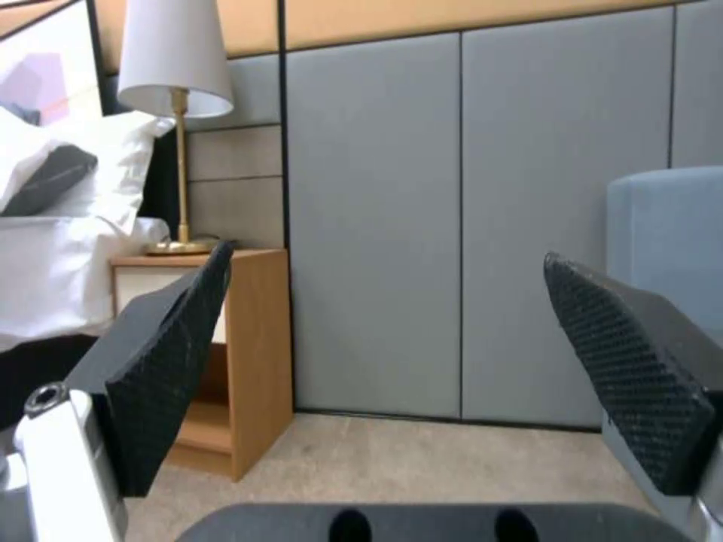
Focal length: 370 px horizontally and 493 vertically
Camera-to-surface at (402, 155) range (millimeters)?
1093 millimeters
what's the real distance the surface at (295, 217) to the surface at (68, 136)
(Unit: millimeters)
697 millimeters
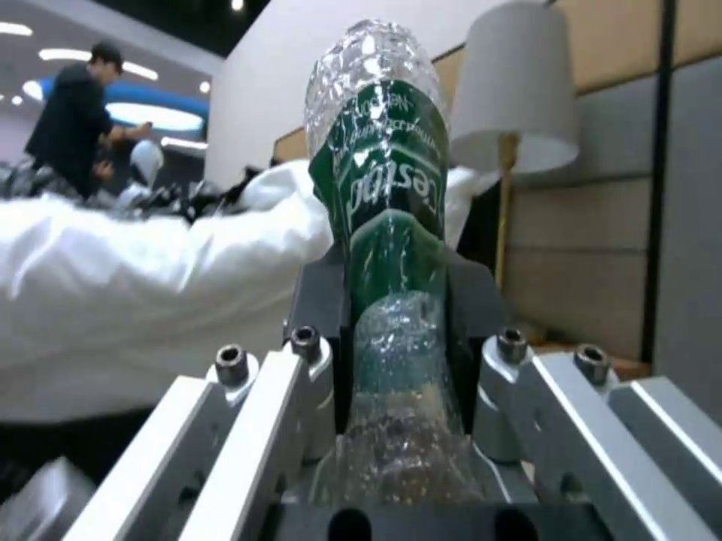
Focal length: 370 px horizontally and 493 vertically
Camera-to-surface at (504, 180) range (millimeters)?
886 millimeters
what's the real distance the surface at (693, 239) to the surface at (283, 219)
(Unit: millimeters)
806 millimeters
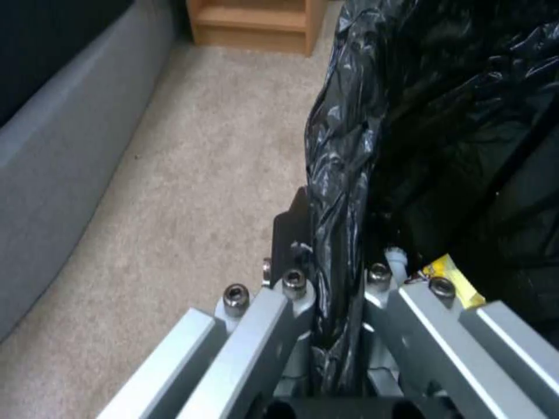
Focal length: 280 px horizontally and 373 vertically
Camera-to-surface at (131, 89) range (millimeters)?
650 millimeters
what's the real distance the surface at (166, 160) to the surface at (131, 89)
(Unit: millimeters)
161 millimeters
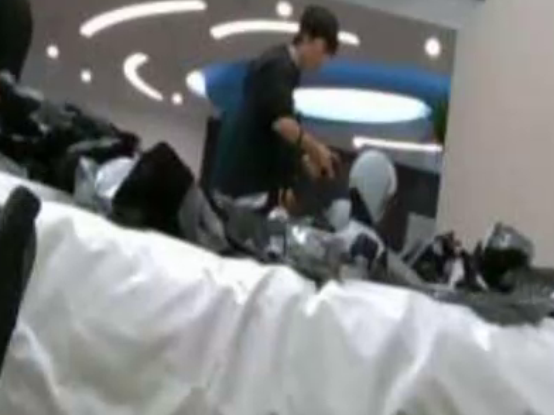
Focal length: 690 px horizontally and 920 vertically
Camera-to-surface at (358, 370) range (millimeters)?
524 millimeters
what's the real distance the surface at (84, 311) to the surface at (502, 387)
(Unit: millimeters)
320 millimeters
